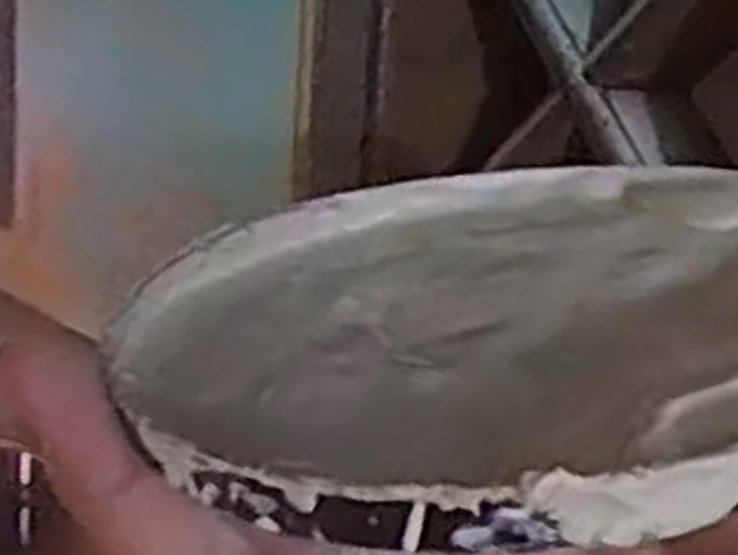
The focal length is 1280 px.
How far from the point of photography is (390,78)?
607 millimetres

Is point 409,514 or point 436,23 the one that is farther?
point 436,23

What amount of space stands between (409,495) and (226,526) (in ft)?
0.22

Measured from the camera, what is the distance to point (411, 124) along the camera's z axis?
0.62 m

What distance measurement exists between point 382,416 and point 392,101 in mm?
403

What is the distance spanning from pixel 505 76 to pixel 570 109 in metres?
0.10

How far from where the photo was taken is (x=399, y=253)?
0.29 metres

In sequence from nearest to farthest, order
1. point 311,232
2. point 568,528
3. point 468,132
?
point 568,528, point 311,232, point 468,132

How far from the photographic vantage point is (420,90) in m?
0.62

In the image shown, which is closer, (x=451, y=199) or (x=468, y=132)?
(x=451, y=199)

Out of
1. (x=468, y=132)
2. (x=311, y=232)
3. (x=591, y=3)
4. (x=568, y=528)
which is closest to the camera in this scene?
(x=568, y=528)

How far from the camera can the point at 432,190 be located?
303mm

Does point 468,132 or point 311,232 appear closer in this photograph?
point 311,232

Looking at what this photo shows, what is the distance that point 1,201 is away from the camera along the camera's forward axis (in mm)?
940

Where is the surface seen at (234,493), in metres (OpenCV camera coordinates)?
(-0.020, 0.032, 0.189)

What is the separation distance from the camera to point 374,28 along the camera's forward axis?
594 millimetres

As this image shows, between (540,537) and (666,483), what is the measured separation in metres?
0.02

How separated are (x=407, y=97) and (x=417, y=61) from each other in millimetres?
18

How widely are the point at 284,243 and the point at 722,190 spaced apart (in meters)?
0.10

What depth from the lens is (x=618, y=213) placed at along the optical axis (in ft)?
0.96

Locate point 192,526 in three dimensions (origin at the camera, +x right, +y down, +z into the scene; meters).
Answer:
(-0.030, 0.043, 0.224)

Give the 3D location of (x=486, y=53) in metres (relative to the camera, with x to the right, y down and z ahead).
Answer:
(0.058, -0.110, 0.623)

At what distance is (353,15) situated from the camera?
23.27 inches
